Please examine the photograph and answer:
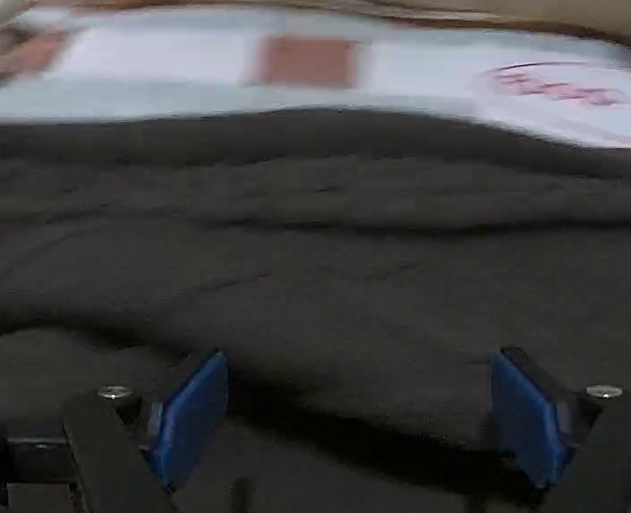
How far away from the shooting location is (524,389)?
0.119m

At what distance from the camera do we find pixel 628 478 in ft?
0.247

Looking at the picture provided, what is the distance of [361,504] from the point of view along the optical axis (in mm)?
205

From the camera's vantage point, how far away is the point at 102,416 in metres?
0.096

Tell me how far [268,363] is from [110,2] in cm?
37.1

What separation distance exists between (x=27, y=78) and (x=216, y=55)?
4.84 inches

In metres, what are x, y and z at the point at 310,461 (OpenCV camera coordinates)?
(-0.002, 0.067, 0.215)

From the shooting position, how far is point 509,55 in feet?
1.464

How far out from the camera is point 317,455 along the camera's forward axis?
217 millimetres

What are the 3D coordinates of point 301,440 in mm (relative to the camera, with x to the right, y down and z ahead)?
(-5, 61, 220)

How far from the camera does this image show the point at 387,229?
0.245m

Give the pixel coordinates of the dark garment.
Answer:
(345,259)

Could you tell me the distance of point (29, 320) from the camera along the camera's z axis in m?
0.227
